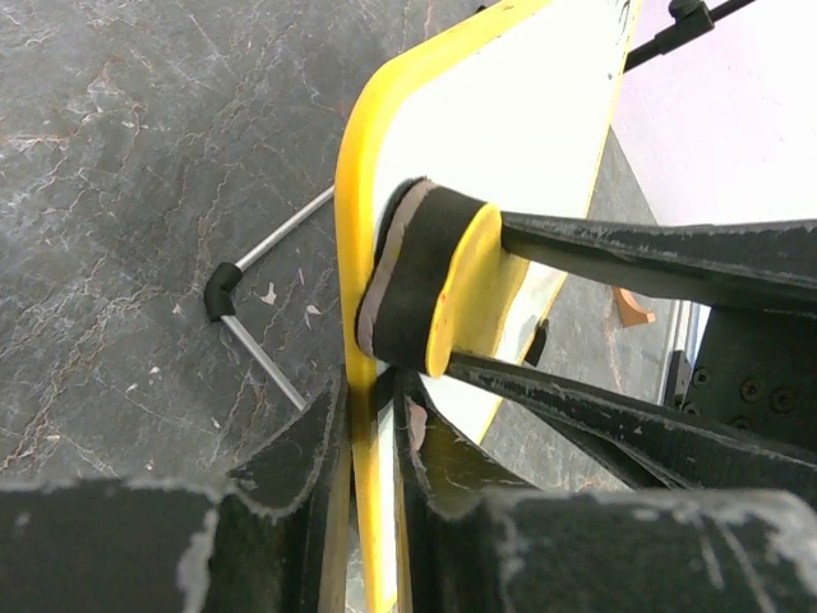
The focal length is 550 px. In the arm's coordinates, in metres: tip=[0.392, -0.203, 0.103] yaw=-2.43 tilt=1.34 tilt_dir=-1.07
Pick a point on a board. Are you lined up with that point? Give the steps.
Board: at (479, 115)
Spot straight below the gripper: (209, 424)
Error right in the picture ~ -0.004 m
Error up in the picture ~ 0.056 m
Picture right, in the arm's axes = (cos(yaw), sin(yaw)) = (cos(-2.43), sin(-2.43)) = (-0.757, -0.653)
Picture up, in the arm's axes = (-sin(yaw), cos(yaw)) = (0.653, -0.757)
Move = error right * picture right + error up * picture up = -0.004 * (-0.757, -0.653) + 0.056 * (0.653, -0.757) = (0.040, -0.040) m
Goal = tip + move = (0.392, -0.203) + (0.040, -0.040) = (0.432, -0.243) m
Distance to move = sqrt(0.040**2 + (-0.040)**2) = 0.057 m
Lined up (within 0.02 m)? 0.057 >= 0.02, so no
